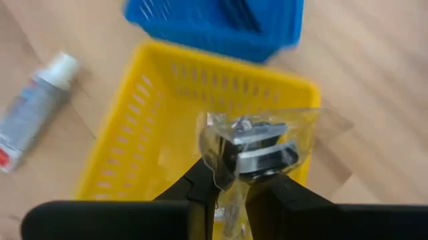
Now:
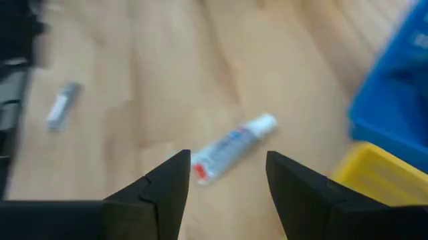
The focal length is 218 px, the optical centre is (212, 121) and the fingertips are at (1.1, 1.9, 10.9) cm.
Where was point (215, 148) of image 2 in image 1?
[5, 119]
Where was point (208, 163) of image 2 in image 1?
[4, 142]
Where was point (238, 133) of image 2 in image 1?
[31, 89]
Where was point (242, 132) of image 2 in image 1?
[36, 86]
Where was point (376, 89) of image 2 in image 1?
out of view
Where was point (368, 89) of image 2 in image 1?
out of view
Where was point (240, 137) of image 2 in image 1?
[36, 94]
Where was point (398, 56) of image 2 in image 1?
out of view
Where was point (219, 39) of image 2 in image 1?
out of view
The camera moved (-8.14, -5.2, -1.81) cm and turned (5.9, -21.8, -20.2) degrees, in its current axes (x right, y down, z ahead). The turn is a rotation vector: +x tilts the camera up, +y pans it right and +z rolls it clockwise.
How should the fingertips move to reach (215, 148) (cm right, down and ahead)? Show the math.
Same point in image 1: (5, 119)
Lens distortion: small
Corrected for the turn = (5, 119) rotated by (-5.9, 21.8, 20.2) degrees = (131, 96)
Disparity in x = 131 - 215 = -84 px
Pixels from centre = 131 - 212 = -81 px
Depth = (focal length * move right - pixels from centre * move ahead) / disparity = (218 * (-8.14) - (-81) * (-1.81)) / (-84) = (-1774.52 - 146.61) / (-84) = -1921.13 / (-84) = 22.9 cm
Right of the camera = (x - centre x) * depth / focal length = (215 - 212) * 22.9 / 218 = 0.3 cm
Down from the camera = (y - centre y) * depth / focal length = (148 - 121) * 22.9 / 218 = 2.8 cm
Offset = (right, down, depth) - fingertips = (0.3, 2.8, 22.9) - (1.1, 1.9, 10.9) = (-0.8, 0.9, 12.0) cm
Between the fingers? no
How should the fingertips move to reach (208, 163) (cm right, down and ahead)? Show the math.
Same point in image 1: (4, 142)
Lens distortion: small
Corrected for the turn = (4, 142) rotated by (-5.9, 21.8, 20.2) degrees = (124, 113)
Disparity in x = 124 - 208 = -84 px
Pixels from centre = 124 - 212 = -88 px
Depth = (focal length * move right - pixels from centre * move ahead) / disparity = (218 * (-8.14) - (-88) * (-1.81)) / (-84) = (-1774.52 - 159.28) / (-84) = -1933.8 / (-84) = 23.0 cm
Right of the camera = (x - centre x) * depth / focal length = (208 - 212) * 23.0 / 218 = -0.4 cm
Down from the camera = (y - centre y) * depth / focal length = (163 - 121) * 23.0 / 218 = 4.4 cm
Offset = (right, down, depth) - fingertips = (-0.4, 4.4, 23.0) - (1.1, 1.9, 10.9) = (-1.5, 2.5, 12.1) cm
Between the fingers? no
